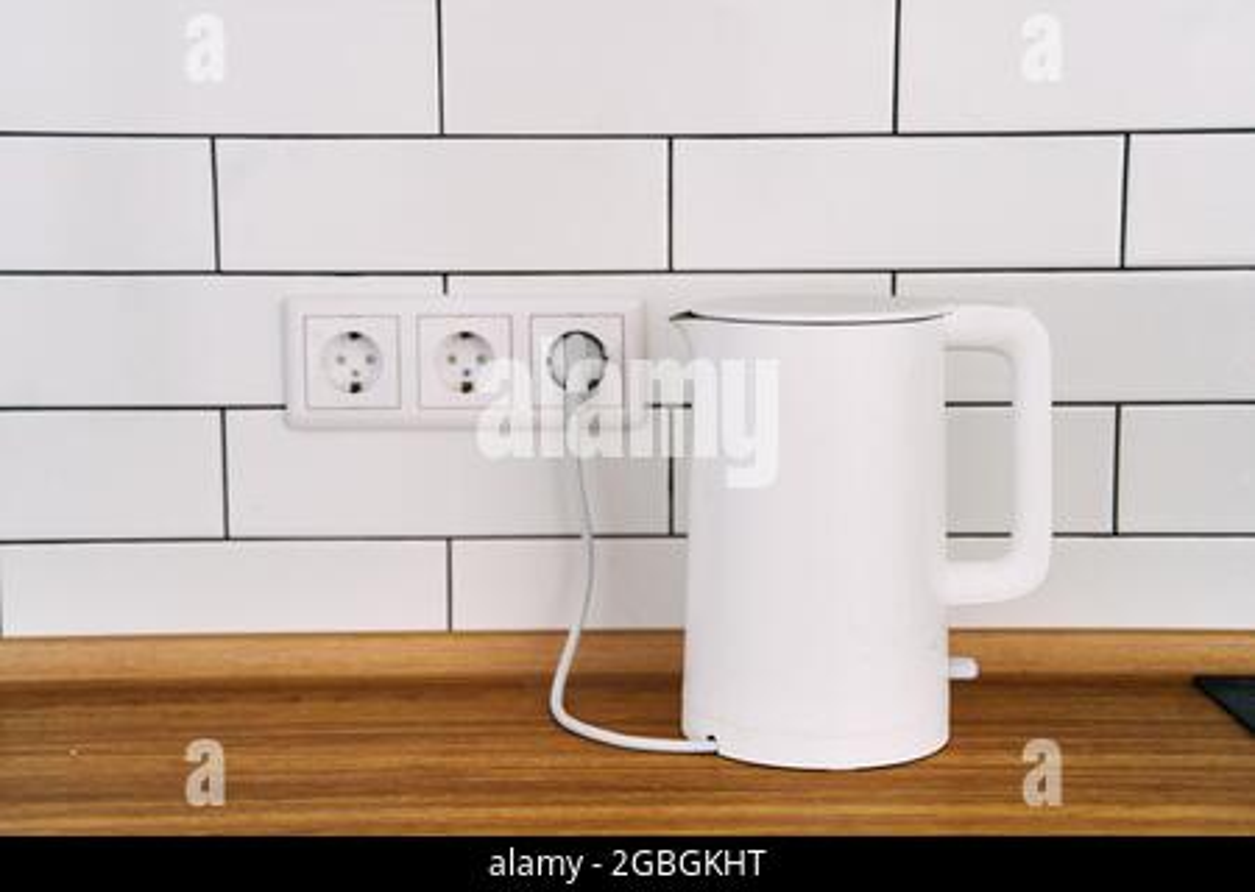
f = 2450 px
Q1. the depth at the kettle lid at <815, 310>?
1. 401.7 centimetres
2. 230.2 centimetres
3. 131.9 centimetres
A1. 3

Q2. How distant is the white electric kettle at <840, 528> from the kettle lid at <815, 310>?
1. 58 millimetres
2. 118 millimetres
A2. 2

